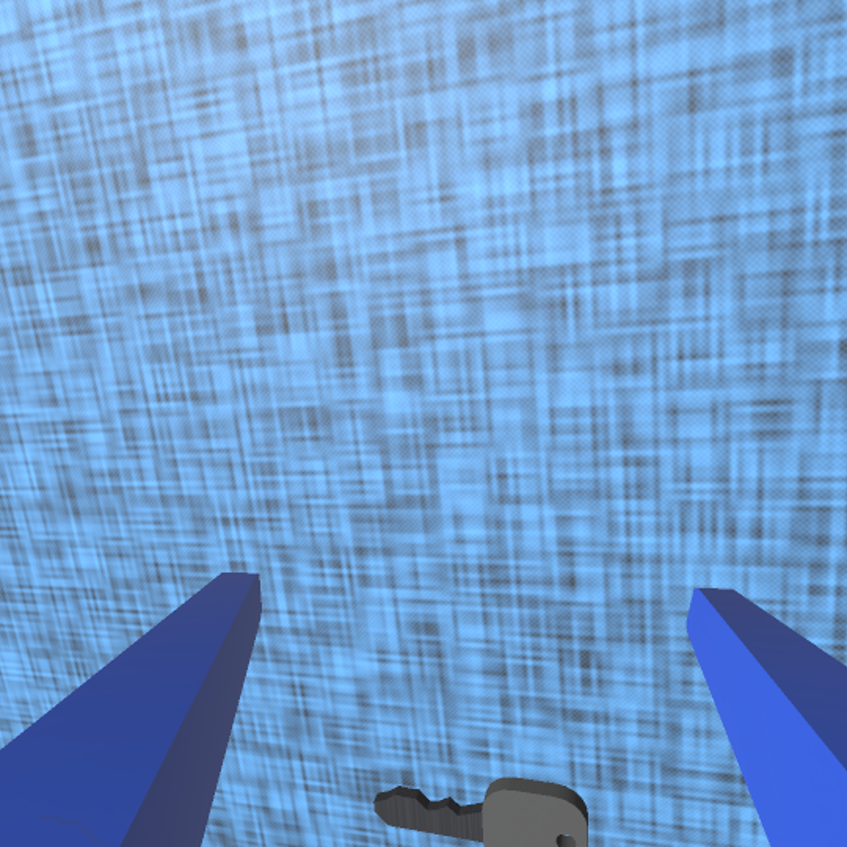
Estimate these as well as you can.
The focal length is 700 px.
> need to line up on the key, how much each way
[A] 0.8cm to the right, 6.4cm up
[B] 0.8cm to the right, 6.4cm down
[B]
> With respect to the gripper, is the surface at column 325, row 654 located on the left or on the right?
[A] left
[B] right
[A]
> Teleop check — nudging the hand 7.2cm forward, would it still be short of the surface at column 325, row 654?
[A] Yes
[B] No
[B]
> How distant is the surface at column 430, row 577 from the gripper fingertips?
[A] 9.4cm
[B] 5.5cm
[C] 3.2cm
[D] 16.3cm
[C]
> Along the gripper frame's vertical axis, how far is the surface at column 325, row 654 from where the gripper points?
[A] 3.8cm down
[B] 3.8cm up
[A]
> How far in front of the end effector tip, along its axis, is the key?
1.3cm.
